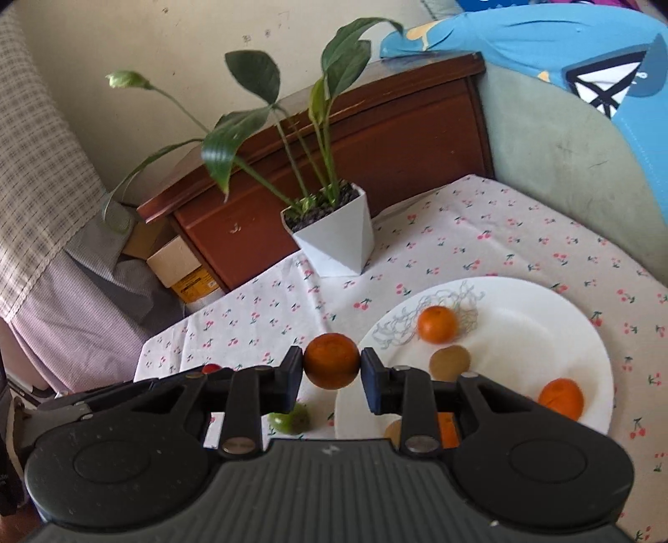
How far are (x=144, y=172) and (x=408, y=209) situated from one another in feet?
2.23

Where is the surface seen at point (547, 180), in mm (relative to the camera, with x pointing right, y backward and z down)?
(285, -316, -131)

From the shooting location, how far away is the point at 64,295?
409mm

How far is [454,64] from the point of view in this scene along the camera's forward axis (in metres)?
0.30

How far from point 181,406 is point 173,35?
817mm

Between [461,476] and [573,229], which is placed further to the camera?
[573,229]

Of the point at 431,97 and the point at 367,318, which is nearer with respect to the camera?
the point at 367,318

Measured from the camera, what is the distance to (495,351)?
20.9 centimetres

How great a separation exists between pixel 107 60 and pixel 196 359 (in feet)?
2.52

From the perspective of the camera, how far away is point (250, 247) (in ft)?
1.36

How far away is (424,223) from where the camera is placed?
0.38 metres

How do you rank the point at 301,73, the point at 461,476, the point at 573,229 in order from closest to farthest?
the point at 461,476, the point at 573,229, the point at 301,73

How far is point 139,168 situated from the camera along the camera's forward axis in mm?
261

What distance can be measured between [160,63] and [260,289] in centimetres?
62.9

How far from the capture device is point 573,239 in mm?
241

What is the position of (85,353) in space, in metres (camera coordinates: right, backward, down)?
(-0.474, -0.457, 0.140)

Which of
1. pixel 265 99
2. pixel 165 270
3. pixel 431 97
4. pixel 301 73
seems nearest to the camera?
pixel 265 99

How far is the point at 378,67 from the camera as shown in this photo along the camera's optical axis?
448mm

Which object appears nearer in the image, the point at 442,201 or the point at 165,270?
the point at 442,201

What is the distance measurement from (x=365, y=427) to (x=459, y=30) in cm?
49.3

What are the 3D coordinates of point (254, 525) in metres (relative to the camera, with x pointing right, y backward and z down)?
(-0.011, -0.036, 0.037)

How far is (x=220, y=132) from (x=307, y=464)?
0.17 metres

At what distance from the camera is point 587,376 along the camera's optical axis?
0.15m
